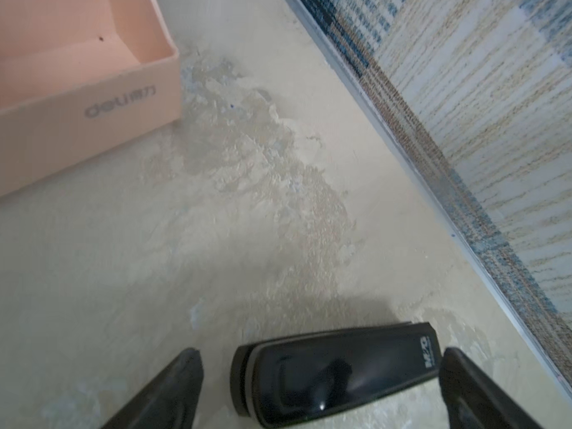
depth of the black stapler at pixel (334, 379)
No need to be exact. Say it as you would aloud. Five inches.
Looking through the gripper camera, what's the vertical distance between the gripper's aim line and the black stapler at pixel (334, 379)? No need to be exact. Say it as you would aloud. Down one inch.
